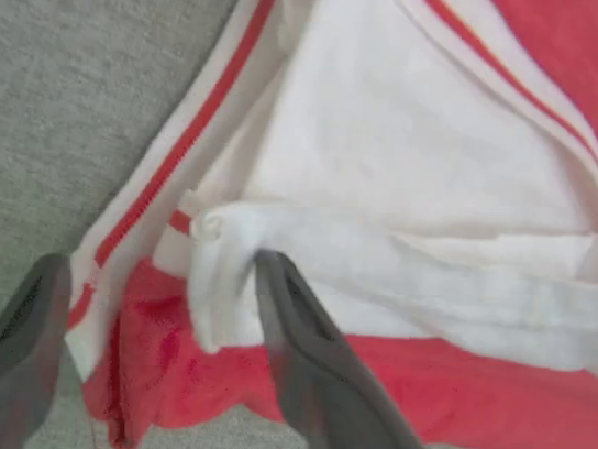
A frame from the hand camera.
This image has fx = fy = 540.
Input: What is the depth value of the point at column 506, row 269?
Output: Approximately 15.7 centimeters
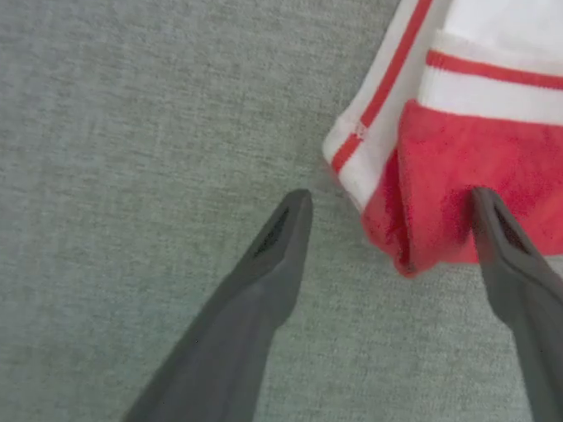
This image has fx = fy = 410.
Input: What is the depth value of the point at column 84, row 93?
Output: Approximately 11.7 centimeters
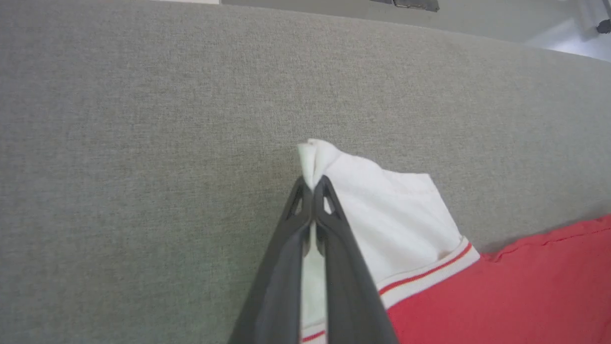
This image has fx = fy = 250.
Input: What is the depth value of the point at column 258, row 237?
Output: Approximately 14.9 centimeters
